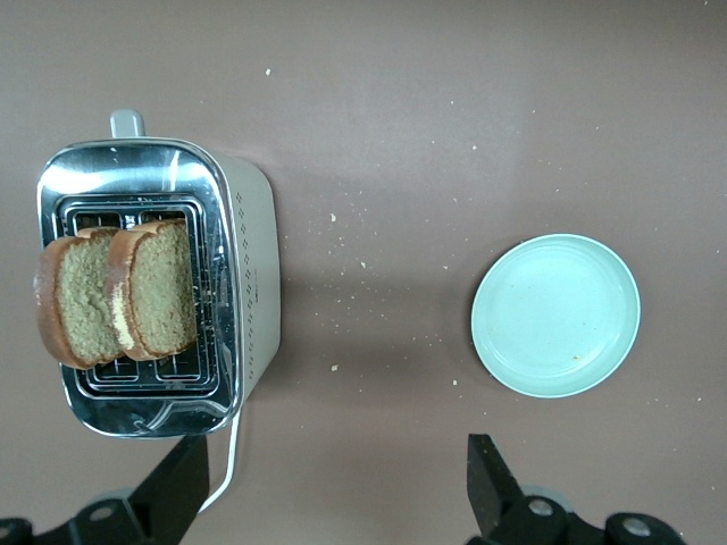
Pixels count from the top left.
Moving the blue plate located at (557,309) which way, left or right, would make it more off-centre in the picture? right
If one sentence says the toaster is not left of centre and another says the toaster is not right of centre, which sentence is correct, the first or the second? the second
